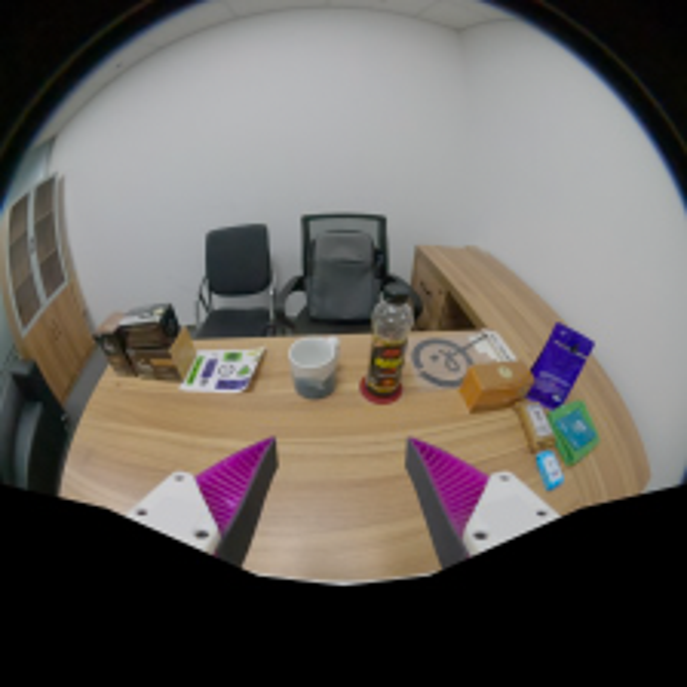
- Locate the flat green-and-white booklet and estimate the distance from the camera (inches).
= (219, 369), 22.7 inches
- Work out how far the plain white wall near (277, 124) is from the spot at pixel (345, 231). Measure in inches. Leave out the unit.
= 33.7
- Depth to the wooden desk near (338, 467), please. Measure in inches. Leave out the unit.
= 16.1
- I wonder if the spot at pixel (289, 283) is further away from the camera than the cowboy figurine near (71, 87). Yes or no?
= not found
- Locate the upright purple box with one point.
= (562, 363)
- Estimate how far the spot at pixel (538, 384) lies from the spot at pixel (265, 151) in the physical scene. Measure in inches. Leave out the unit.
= 66.1
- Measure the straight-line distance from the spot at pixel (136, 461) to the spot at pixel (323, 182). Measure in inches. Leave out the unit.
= 62.5
